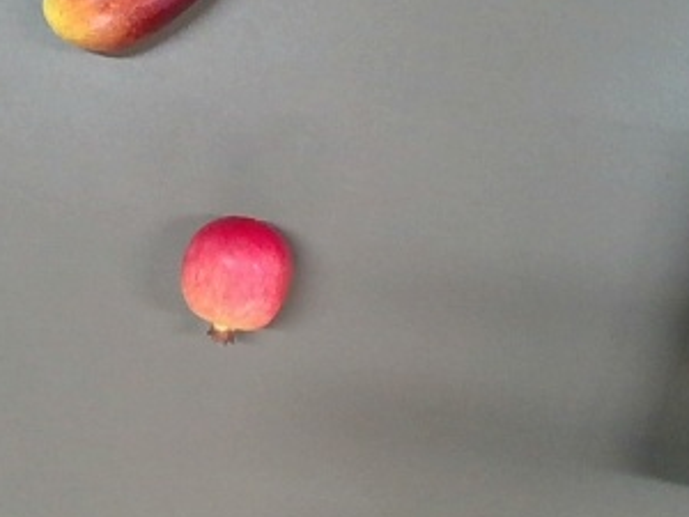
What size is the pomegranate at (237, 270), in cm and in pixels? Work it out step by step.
Actual size ~ 7.9 cm
Endpoints: (237, 217), (237, 334)
Size in pixels = 334 - 217 = 117 px
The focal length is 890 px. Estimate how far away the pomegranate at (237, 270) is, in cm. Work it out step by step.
Depth = focal length * actual size / size in pixels = 890 * 7.9 / 117 = 60.1 cm
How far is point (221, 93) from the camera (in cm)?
63.5
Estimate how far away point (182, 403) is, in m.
0.678
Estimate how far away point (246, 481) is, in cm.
68.5
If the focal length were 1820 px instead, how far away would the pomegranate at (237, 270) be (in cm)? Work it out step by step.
Depth = focal length * actual size / size in pixels = 1820 * 7.9 / 117 = 122.9 cm
